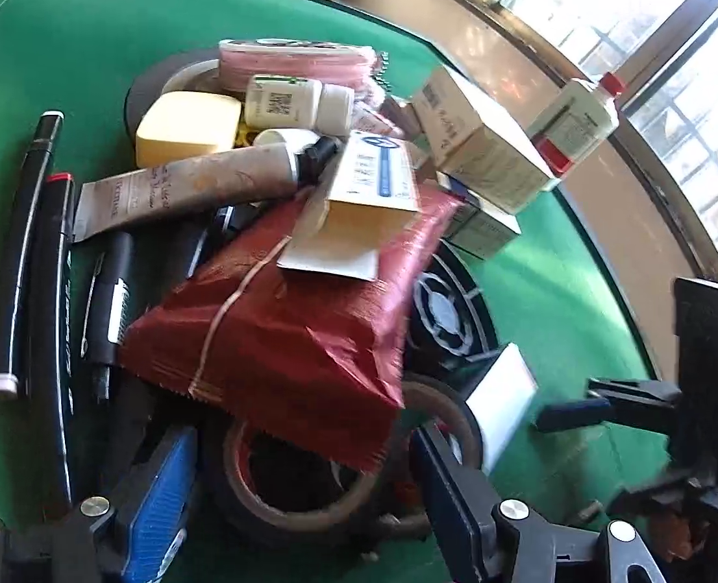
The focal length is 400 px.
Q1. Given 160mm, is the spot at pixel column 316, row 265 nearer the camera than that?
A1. yep

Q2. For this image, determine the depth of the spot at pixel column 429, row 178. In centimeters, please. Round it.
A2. 24cm

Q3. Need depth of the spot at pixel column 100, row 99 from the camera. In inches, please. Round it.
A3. 7in

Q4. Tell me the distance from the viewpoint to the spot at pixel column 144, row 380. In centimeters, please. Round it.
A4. 11cm

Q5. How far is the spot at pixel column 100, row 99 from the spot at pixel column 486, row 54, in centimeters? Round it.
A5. 146cm

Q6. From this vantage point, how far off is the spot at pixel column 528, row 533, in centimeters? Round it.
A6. 6cm

